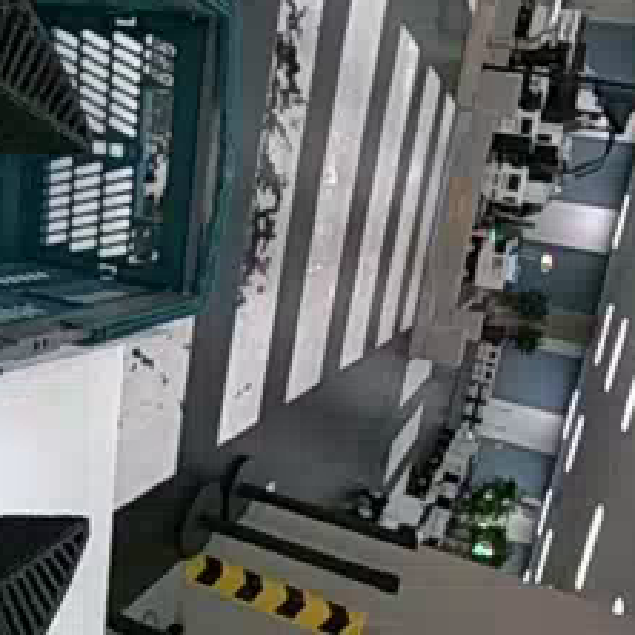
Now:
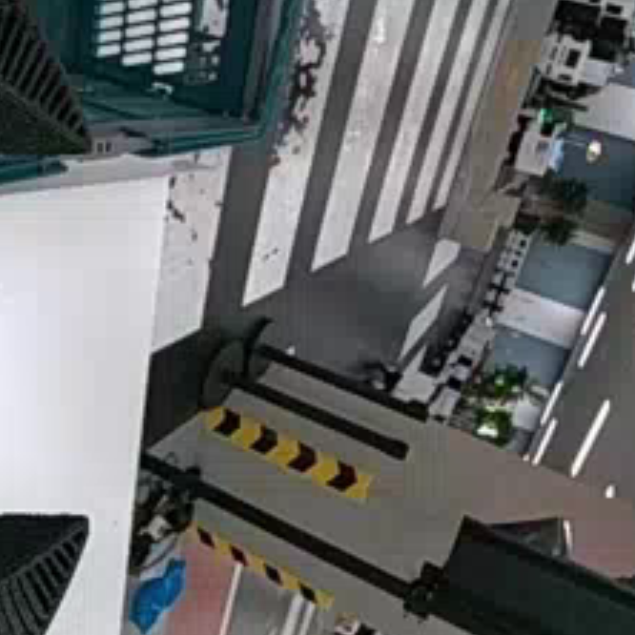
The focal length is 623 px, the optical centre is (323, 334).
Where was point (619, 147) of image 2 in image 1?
[569, 257]
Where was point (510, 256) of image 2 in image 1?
[482, 367]
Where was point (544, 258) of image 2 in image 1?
[516, 367]
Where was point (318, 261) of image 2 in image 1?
[292, 393]
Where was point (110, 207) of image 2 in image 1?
[64, 379]
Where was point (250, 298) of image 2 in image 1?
[225, 437]
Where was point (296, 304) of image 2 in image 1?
[272, 438]
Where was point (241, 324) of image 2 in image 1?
[219, 463]
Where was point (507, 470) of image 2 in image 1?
[506, 594]
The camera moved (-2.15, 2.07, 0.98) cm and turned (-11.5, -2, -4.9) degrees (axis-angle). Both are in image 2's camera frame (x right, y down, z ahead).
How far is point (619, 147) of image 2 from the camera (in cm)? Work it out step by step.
Match in image 1: (569, 257)
Lens distortion: small
Corrected for the turn = (569, 257) rotated by (11.5, 2, 4.9) degrees = (618, 147)
Disparity in x = 618 − 619 = -1 px, too small to triangulate
Depth ≈ 1343.2 cm
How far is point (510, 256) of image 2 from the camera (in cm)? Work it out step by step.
Match in image 1: (482, 367)
Lens distortion: small
Corrected for the turn = (482, 367) rotated by (11.5, 2, 4.9) degrees = (509, 256)
Disparity in x = 509 − 510 = -1 px, too small to triangulate
Depth ≈ 1460.8 cm
